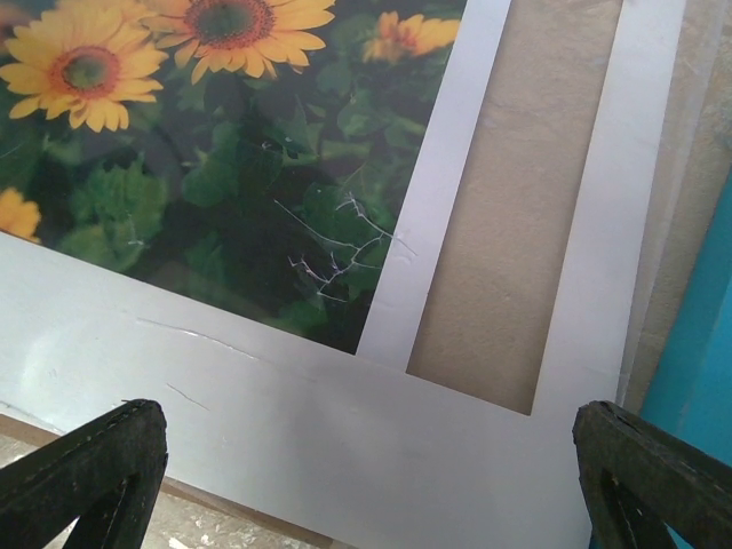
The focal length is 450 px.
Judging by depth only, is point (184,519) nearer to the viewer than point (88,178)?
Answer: Yep
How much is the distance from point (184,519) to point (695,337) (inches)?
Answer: 6.3 inches
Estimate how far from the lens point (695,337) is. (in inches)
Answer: 5.2 inches
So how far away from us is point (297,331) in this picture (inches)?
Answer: 5.8 inches
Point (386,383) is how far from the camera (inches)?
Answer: 5.6 inches
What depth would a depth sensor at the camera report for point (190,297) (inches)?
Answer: 5.9 inches
